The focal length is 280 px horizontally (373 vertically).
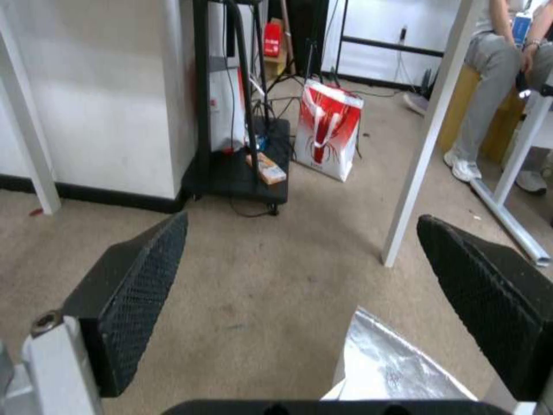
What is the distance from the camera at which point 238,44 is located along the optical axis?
36.39 inches

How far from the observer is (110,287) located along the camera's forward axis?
0.07 meters

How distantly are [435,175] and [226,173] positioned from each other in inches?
46.10

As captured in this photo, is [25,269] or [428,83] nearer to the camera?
[25,269]

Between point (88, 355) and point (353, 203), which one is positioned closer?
point (88, 355)

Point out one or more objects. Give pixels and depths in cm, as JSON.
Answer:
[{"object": "foil", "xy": [392, 363], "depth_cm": 43.3}]

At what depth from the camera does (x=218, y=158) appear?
122.7cm

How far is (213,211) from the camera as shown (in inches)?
43.18

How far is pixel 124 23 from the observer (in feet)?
2.61

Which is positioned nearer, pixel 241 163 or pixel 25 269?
pixel 25 269

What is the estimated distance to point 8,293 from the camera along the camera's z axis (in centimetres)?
75.6

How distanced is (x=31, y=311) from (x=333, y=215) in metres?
1.00

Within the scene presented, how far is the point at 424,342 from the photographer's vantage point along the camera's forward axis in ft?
2.58

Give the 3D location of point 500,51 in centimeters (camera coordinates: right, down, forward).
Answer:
(110.7, -59.7, 137.6)

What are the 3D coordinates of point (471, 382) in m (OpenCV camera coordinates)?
(0.492, 0.327, 0.705)

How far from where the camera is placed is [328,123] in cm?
129.0

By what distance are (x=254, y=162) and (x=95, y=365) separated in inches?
41.22

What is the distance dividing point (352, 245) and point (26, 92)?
1.17 meters
